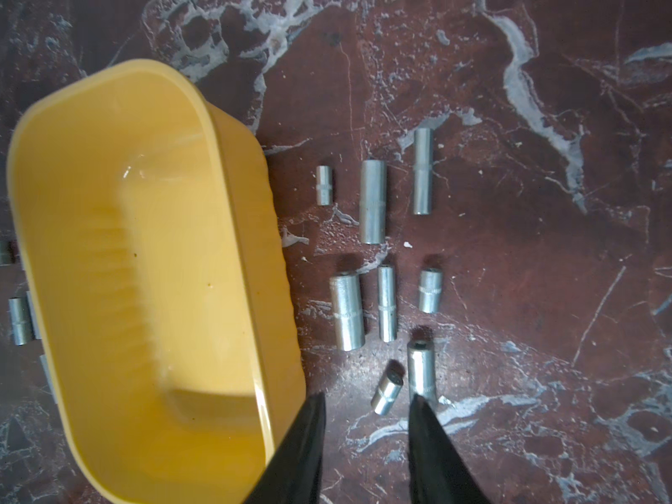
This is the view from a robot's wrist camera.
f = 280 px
Exercise: find the lateral displacement from the fingertips to the box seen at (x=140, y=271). No need to be exact. Roughly 0.19 metres to the left.
distance from camera to the box? No need to be exact. It's roughly 0.24 metres from the lens.
I want to know the distance between the gripper fingertips and the short socket. No need to be exact. Roughly 0.10 metres.
